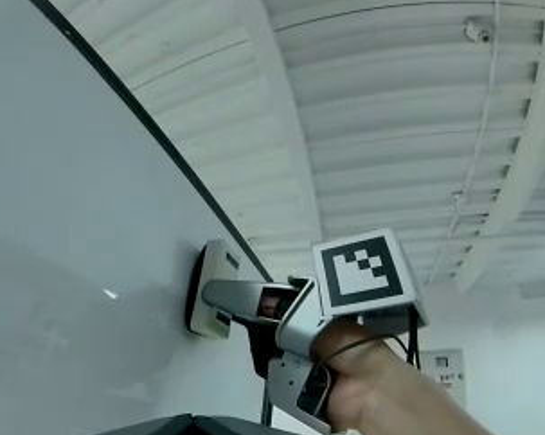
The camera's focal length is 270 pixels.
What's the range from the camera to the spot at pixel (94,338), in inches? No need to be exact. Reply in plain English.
The spot at pixel (94,338) has a depth from the camera of 7 in.
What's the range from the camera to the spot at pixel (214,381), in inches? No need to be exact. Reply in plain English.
The range from the camera to the spot at pixel (214,381) is 12 in.
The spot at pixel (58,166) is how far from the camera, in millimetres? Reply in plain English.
The distance between the lens and the spot at pixel (58,166) is 177 mm.
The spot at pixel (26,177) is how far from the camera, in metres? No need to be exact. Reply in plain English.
The spot at pixel (26,177) appears at a camera distance of 0.15 m.
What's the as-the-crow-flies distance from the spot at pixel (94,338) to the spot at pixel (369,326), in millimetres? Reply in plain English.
The spot at pixel (94,338) and the spot at pixel (369,326) are 233 mm apart.
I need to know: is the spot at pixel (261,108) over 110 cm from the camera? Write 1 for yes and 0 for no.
1
